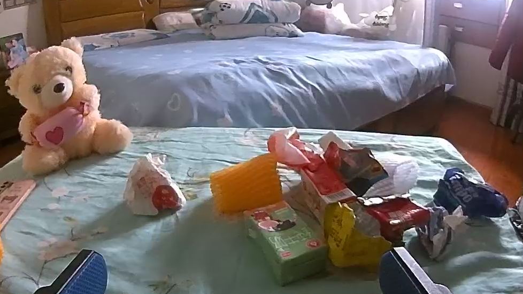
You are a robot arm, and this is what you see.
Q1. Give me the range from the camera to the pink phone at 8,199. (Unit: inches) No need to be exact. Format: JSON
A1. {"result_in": 16}

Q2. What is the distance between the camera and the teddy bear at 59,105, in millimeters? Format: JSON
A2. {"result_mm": 466}

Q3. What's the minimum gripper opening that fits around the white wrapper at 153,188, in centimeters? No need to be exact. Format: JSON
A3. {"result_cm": 6}

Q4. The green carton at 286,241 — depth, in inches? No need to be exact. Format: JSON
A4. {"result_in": 12}

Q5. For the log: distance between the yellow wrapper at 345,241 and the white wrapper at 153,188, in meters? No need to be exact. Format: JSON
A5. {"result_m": 0.23}

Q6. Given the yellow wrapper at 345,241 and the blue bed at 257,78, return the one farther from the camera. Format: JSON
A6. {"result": "blue bed"}

